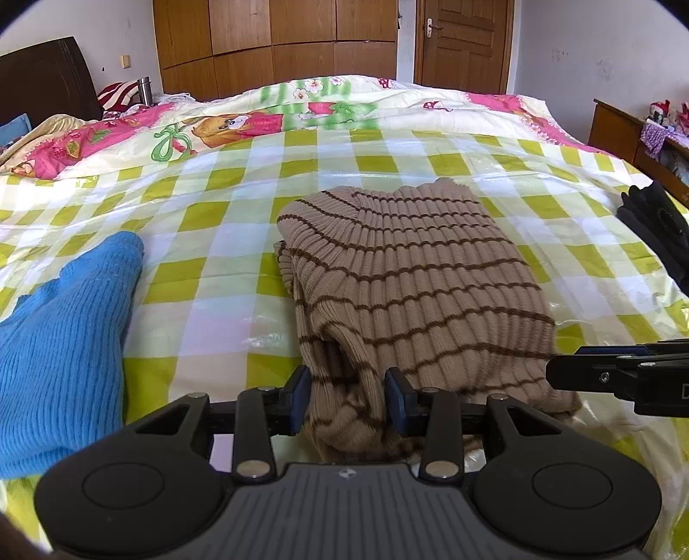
* **estimated depth of the pink cartoon quilt seen at <215, 129>:** 21.3 inches
* **the green-and-white checked cover seen at <215, 275> distance from viewpoint:** 10.7 inches
* **the wooden wardrobe seen at <275, 43> distance to camera:** 61.8 inches
* **the spot at pixel <476, 498> depth (from camera):** 1.9 inches
* **Euclidean the spot at pixel <89, 338>–the wooden wardrobe seen at <275, 43>:** 87.7 inches
